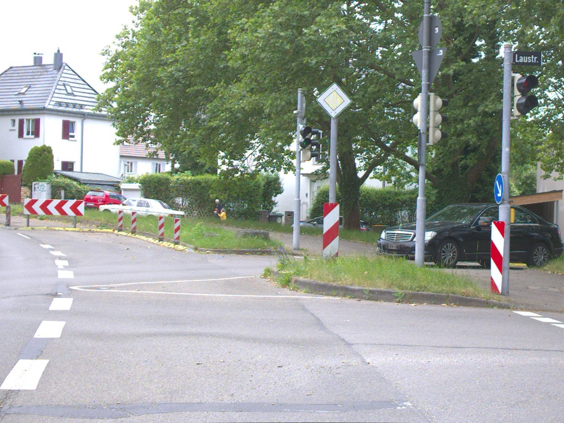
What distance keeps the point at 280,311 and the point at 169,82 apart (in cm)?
3086

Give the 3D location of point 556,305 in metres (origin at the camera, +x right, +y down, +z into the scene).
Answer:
(3.71, 1.26, 16.29)

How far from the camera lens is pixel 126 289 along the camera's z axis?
17.7m

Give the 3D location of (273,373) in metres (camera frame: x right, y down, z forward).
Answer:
(-0.07, 1.30, 9.82)

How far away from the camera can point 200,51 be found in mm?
39870

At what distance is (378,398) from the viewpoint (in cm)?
873

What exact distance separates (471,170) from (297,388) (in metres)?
30.6

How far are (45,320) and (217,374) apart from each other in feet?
14.0

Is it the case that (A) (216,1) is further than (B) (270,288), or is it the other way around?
(A) (216,1)

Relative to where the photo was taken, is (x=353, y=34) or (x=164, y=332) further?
(x=353, y=34)

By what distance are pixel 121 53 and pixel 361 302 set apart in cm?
3570

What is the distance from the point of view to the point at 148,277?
65.3 feet

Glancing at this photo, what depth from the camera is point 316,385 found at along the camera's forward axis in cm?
931

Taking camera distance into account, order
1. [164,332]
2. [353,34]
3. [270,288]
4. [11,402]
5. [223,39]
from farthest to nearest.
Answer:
[223,39] → [353,34] → [270,288] → [164,332] → [11,402]

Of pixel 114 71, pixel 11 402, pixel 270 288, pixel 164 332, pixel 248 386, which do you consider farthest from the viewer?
pixel 114 71

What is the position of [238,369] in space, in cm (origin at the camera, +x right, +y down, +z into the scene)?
(-36, 129, 999)

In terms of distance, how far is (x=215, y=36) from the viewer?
134 feet

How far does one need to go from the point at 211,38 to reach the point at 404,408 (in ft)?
110

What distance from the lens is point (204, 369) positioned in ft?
32.7

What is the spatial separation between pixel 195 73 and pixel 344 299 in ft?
93.0

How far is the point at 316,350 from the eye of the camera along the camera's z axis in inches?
442

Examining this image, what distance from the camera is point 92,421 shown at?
790 cm

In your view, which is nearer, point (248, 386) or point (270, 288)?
point (248, 386)
